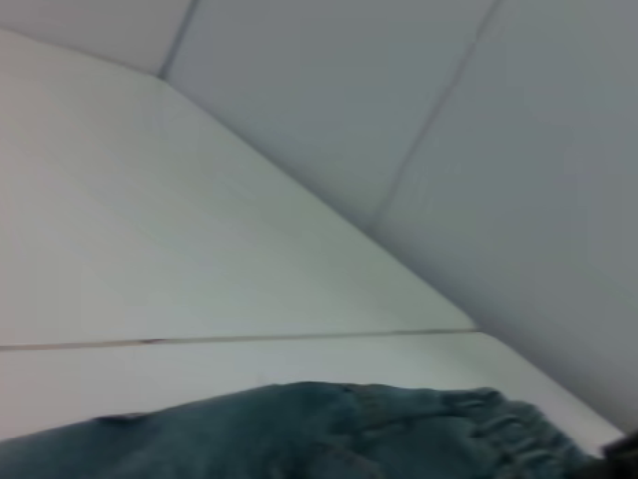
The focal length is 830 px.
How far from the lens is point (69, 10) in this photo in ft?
2.965

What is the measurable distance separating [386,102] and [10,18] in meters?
0.404

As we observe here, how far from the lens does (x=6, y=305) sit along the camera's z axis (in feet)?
1.402

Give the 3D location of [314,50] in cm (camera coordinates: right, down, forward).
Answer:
(-0.5, -21.9, 96.8)

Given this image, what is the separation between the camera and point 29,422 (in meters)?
0.357

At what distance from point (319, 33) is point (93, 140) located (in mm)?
340

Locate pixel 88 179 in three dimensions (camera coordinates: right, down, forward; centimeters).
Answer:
(-17.8, -4.7, 64.1)

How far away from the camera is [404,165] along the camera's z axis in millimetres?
916

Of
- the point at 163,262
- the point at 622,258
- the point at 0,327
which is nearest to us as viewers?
the point at 0,327

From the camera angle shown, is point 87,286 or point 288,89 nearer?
point 87,286

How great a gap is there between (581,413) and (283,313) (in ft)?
1.035

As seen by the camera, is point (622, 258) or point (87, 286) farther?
point (622, 258)

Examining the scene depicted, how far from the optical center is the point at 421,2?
0.896 metres

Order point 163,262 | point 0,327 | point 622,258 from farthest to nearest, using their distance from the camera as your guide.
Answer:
1. point 622,258
2. point 163,262
3. point 0,327

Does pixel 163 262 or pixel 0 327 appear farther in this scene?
pixel 163 262

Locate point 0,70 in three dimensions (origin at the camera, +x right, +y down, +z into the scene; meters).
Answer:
(-0.292, -0.155, 0.764)

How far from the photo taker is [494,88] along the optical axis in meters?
0.861

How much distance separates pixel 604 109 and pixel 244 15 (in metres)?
0.438

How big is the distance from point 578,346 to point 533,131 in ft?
0.709

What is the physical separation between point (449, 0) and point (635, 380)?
1.384ft

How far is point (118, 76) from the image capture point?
97.6 cm

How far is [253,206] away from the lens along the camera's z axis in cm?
79.6

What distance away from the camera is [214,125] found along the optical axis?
3.296ft
